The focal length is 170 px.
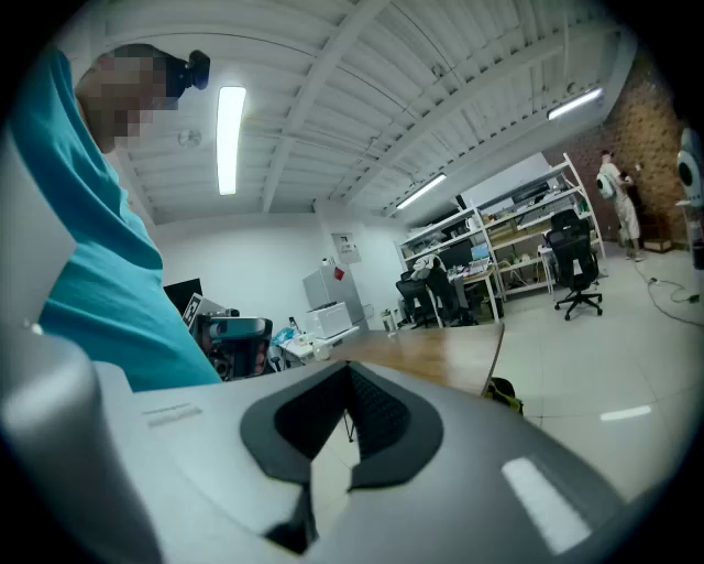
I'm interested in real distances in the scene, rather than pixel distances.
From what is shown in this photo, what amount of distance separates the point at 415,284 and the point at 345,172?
1.932 meters

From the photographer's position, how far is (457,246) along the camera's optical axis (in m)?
2.011

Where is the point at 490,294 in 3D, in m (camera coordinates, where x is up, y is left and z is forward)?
(-0.171, -1.473, 1.472)

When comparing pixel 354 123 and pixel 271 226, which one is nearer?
pixel 354 123

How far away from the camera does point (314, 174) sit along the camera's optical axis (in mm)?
2173

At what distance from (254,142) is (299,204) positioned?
4.504ft

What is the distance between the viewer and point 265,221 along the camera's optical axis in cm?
235.0

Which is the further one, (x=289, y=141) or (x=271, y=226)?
(x=271, y=226)

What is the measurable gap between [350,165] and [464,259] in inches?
81.31

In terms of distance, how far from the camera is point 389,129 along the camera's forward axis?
1.609 meters

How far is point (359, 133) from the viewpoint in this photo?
1.650 meters

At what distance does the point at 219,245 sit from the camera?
6.393ft

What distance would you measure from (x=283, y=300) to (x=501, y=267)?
9.772 feet

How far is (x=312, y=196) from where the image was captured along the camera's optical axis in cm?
266.4

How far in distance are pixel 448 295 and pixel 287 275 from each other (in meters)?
2.090

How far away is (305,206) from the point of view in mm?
2760

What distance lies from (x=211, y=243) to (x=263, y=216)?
87.6 centimetres

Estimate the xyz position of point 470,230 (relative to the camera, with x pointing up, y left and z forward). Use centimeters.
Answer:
(67.7, -167.6, 201.9)

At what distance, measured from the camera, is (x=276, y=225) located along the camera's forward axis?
2423 millimetres

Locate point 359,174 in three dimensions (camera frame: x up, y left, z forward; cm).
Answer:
(165.3, -11.8, 239.6)
